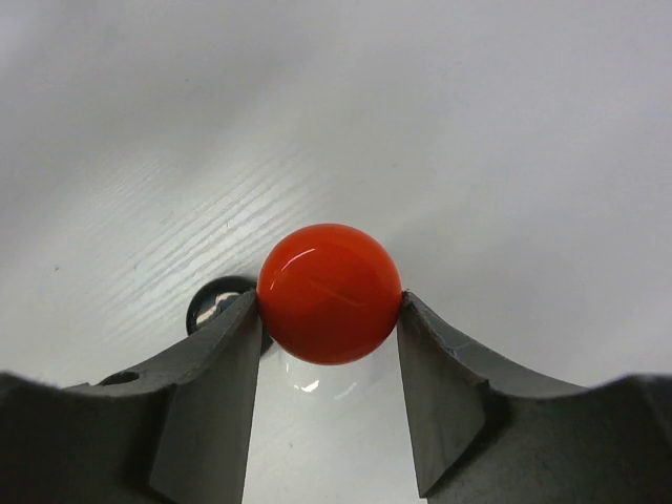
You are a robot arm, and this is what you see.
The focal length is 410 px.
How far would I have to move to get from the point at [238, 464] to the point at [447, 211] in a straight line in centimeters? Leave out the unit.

16.5

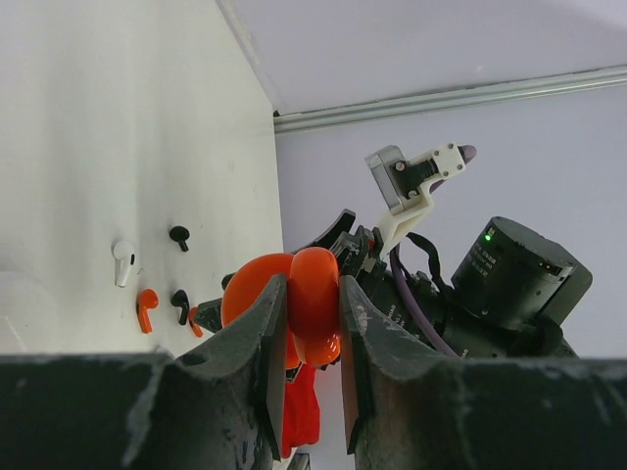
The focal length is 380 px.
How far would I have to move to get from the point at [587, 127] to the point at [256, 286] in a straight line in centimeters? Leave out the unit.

90.7

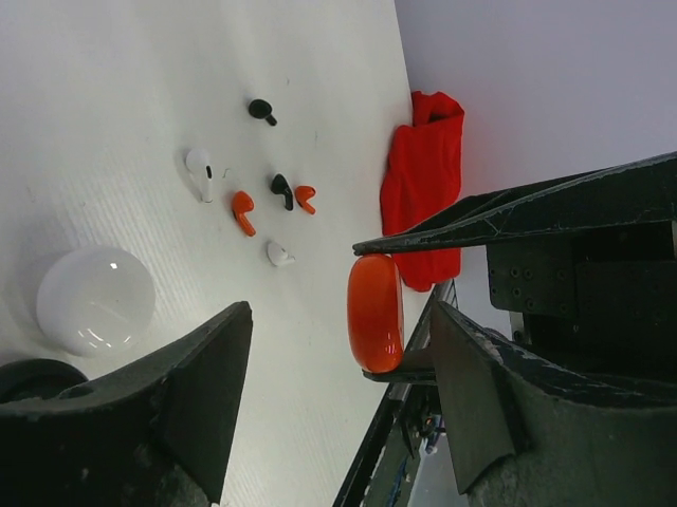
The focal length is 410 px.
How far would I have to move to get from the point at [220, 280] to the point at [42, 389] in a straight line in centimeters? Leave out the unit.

12.2

